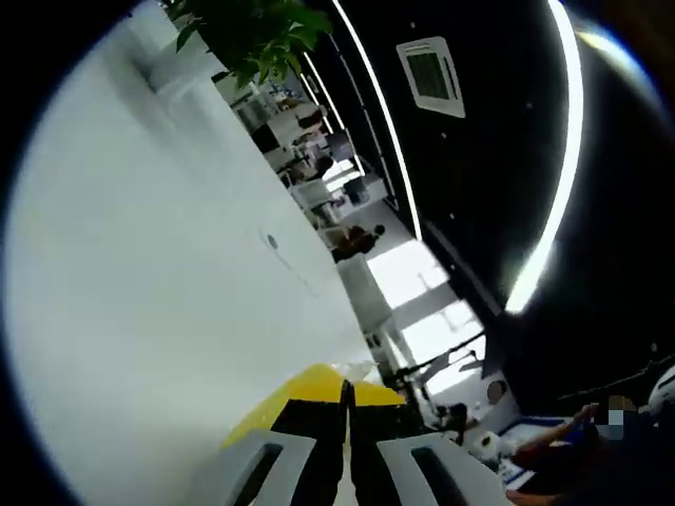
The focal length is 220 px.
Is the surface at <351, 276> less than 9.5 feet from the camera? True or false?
true
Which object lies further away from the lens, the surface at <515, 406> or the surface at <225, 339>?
The surface at <515, 406> is further.
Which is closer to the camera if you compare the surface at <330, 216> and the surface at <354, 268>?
That's the surface at <354, 268>.
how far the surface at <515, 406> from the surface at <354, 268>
Roughly 15.2 feet in a straight line.
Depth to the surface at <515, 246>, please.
The surface at <515, 246> sits about 8.2 feet away.
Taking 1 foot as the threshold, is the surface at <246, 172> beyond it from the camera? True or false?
true
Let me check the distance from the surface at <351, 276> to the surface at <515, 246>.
That's roughly 8.7 feet.
